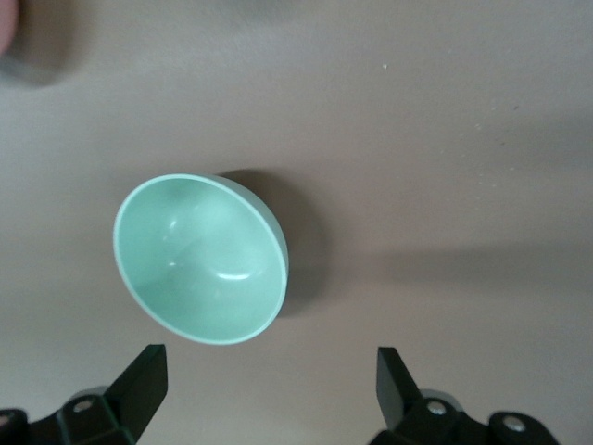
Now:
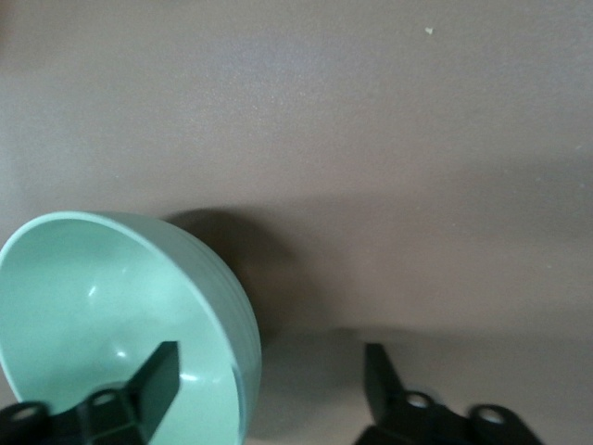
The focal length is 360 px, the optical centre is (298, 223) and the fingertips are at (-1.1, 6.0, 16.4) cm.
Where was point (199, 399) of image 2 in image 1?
[248, 286]
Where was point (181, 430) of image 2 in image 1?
[234, 308]
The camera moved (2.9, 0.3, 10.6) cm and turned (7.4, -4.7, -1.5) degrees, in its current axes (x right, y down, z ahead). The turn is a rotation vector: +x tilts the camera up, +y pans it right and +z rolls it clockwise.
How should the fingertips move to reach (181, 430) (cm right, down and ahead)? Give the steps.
In image 1: (234, 308)
Lens distortion: small
Without the rotation = (234, 308) rotated by (-7.4, 4.7, 1.5) degrees = (259, 356)
Disparity in x = 259 − 181 = 78 px
Pixels from centre = 259 − 298 = -39 px
Depth = (focal length × move right − pixels from centre × move ahead) ÷ disparity = (360 × 2.9 − (-39) × 10.6) ÷ 78 = (1044 − (-413.4)) ÷ 78 = 1457.4 ÷ 78 = 18.7 cm
Right of the camera ≈ -6.2 cm
Down from the camera ≈ 10.9 cm
Offset = (right, down, depth) − fingertips = (-6.2, 10.9, 18.7) − (-1.1, 6.0, 16.4) = (-5.1, 4.9, 2.3) cm
Would the fingertips close on that exact spot? no
